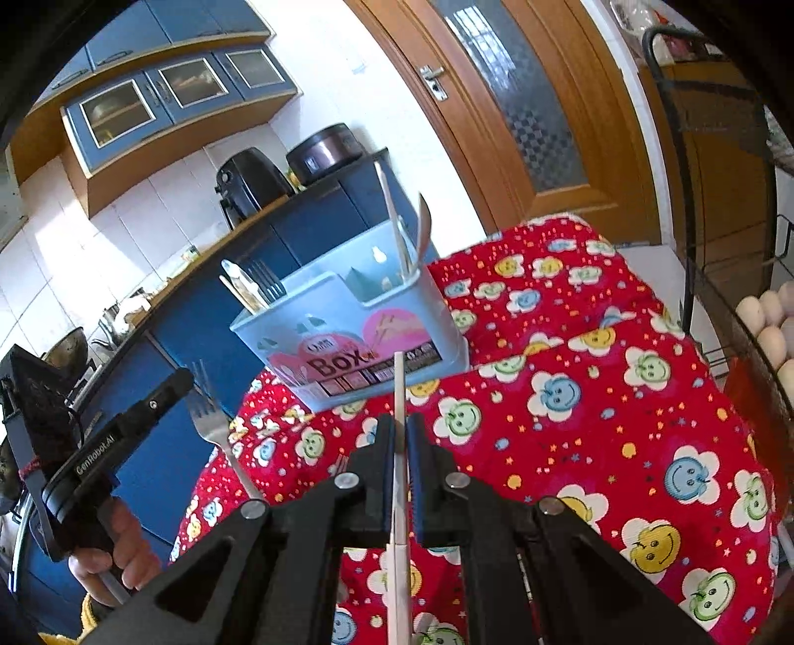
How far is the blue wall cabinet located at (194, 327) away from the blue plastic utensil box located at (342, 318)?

56.7 cm

